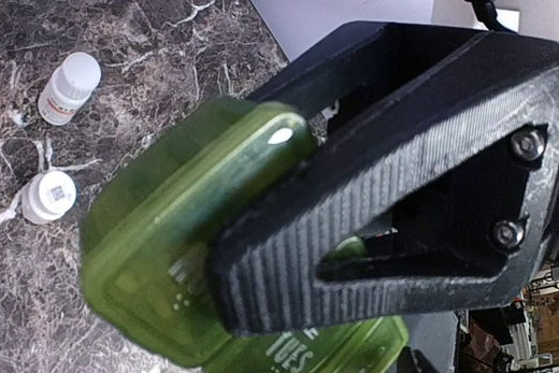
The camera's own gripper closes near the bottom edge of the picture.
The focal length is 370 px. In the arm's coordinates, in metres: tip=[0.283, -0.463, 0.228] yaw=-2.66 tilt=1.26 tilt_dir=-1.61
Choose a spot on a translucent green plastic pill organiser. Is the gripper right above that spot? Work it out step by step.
Translucent green plastic pill organiser: at (148, 228)
Where the gripper would land: (334, 368)
Error right in the picture ≈ -0.069 m
Error up in the picture ≈ 0.015 m
Picture right, in the arm's axes = (cos(yaw), sin(yaw)) = (cos(-2.66), sin(-2.66)) = (-0.886, -0.463)
Picture up, in the arm's axes = (-sin(yaw), cos(yaw)) = (0.463, -0.886)
Move = error right × picture right + error up × picture up = -0.069 × (-0.886, -0.463) + 0.015 × (0.463, -0.886) = (0.068, 0.019) m
New position = tip + move = (0.283, -0.463) + (0.068, 0.019) = (0.351, -0.444) m
Length of the move = √(0.068² + 0.019²) = 0.071 m
Lined up (within 0.02 m)? 0.071 ≥ 0.02, so no
